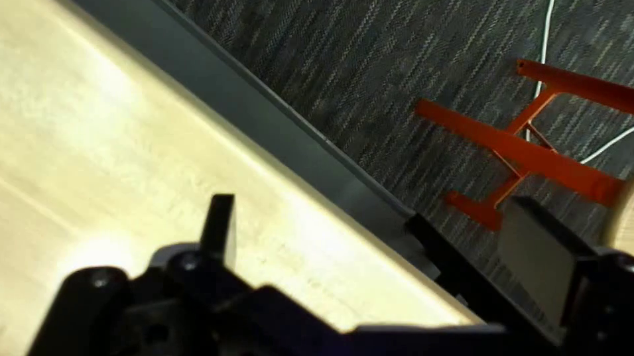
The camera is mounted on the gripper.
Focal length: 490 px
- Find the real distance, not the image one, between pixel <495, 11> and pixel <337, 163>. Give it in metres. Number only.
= 0.564
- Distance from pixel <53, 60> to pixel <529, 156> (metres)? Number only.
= 0.833
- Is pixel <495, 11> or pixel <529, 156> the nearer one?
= pixel <529, 156>
